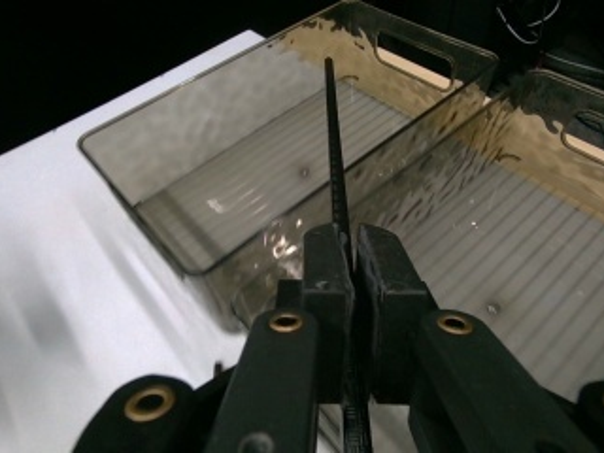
I need the actual distance from pixel [74, 167] to pixel [474, 61], not the on-screen one. I need it in inches. 13.8 inches
what is distance of pixel [85, 151] to the camera
I need it in inches. 10.6 inches
Camera-wise, pixel [74, 167] or pixel [117, 123], which is closer? Pixel [117, 123]
Figure out whether pixel [561, 36] or pixel [474, 61] is nearer the camera. Pixel [474, 61]
What is the depth value of pixel [582, 63], in inches? 54.5 inches
Depth of pixel [503, 206] from the viewer, in inches? 11.7 inches
Give me the direct distance from pixel [503, 206] to pixel [117, 123]. I need it in inches. 11.1 inches
Estimate, in the real 3D scene, the distance from pixel [561, 36] to pixel [582, 63]. I need it in inches. 4.6 inches
